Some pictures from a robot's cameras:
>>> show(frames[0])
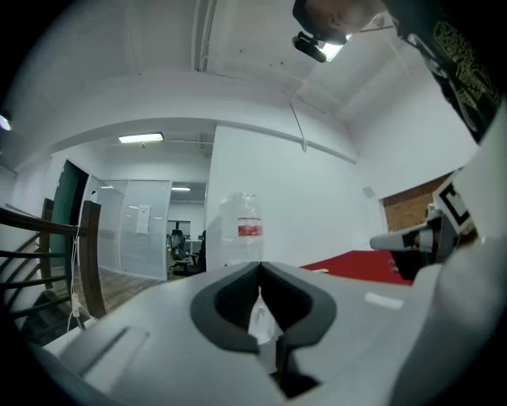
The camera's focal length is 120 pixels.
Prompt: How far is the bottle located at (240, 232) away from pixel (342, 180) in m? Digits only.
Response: 1.64

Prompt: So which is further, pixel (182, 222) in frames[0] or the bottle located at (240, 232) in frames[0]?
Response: pixel (182, 222) in frames[0]

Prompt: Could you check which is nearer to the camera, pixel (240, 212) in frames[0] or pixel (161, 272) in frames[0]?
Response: pixel (240, 212) in frames[0]

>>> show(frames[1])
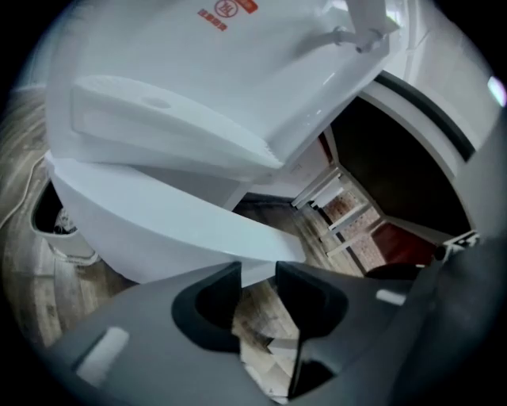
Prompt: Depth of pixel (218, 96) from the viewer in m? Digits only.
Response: 0.09

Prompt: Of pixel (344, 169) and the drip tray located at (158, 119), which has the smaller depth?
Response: drip tray located at (158, 119)

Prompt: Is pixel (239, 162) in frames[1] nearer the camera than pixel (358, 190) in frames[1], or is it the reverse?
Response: pixel (239, 162) in frames[1]

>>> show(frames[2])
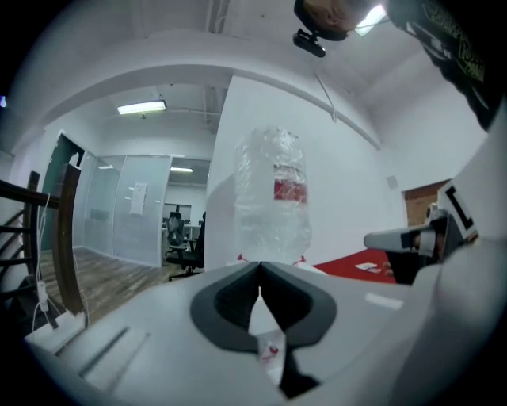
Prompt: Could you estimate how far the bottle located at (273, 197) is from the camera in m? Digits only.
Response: 0.30

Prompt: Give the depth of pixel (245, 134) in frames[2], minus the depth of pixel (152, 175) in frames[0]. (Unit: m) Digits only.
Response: -1.80

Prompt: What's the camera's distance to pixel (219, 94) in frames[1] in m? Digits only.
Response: 0.09

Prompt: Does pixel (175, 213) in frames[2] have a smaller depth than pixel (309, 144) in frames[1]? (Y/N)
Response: N.

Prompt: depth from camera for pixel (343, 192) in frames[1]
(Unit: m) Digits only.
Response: 1.63

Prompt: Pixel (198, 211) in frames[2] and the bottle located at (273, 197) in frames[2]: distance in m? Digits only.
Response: 5.35

